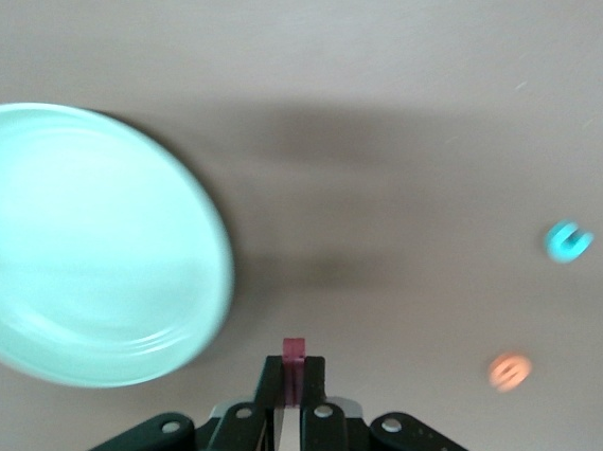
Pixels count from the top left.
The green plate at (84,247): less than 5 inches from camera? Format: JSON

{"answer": false}

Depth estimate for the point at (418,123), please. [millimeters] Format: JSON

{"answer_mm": 246}

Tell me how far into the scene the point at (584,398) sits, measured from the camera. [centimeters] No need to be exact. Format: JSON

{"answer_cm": 32}

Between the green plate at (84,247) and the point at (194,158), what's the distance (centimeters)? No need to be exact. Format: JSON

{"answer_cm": 10}

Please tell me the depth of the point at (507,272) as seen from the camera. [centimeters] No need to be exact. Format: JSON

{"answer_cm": 28}

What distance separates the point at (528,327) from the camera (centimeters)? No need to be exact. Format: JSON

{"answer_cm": 29}

